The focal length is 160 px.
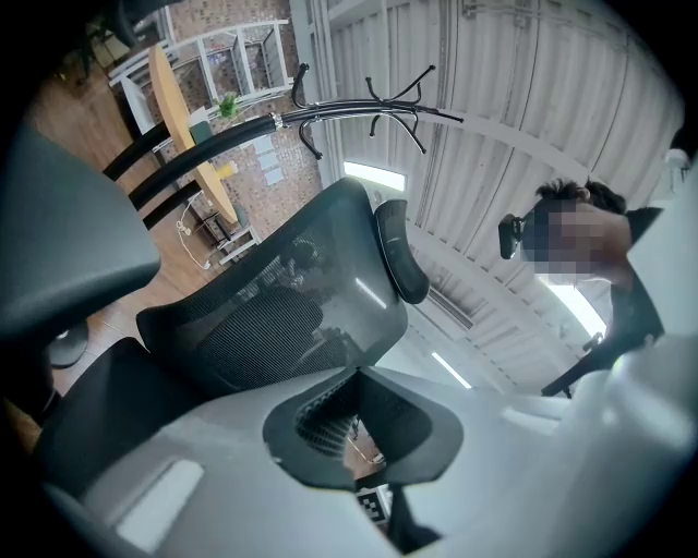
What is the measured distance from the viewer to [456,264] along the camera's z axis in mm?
1953

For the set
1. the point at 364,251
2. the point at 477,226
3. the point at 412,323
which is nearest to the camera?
the point at 364,251

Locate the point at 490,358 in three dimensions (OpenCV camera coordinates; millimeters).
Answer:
(2514, 1411, 2324)

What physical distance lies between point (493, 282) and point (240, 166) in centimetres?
368.1

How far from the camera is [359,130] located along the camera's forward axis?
1790 millimetres

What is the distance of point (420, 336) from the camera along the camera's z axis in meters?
3.556

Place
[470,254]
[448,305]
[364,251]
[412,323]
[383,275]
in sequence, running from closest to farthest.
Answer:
[364,251], [383,275], [470,254], [448,305], [412,323]

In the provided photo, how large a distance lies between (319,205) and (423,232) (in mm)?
2327

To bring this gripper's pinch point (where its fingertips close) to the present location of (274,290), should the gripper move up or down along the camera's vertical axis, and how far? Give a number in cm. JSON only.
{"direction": "up", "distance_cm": 3.9}

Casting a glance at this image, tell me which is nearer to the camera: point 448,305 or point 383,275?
point 383,275

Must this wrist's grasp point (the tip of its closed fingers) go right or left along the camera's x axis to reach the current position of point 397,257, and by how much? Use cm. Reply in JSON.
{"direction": "right", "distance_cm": 12.2}

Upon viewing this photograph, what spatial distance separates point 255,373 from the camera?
226 mm

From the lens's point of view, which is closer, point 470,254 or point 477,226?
point 477,226

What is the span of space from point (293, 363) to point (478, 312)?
280.1 centimetres

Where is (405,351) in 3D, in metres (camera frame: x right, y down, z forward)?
(1.213, 1.627, 3.526)

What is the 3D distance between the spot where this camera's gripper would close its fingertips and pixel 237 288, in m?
0.193

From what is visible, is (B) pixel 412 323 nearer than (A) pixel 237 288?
No

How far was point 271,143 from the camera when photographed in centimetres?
180.5

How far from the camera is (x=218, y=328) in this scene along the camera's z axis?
18.6cm

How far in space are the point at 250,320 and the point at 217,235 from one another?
8.865 ft

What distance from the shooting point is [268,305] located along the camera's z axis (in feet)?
0.776

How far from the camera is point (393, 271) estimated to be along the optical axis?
1.510ft

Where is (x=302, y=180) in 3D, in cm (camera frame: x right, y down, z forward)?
(-83.4, -169.3, 245.2)

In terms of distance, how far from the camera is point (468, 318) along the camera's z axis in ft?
7.072

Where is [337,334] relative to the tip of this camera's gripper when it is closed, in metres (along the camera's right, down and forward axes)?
(-0.040, 0.062, 0.235)

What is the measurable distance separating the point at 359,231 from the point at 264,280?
227 mm

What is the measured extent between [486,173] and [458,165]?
0.312 metres
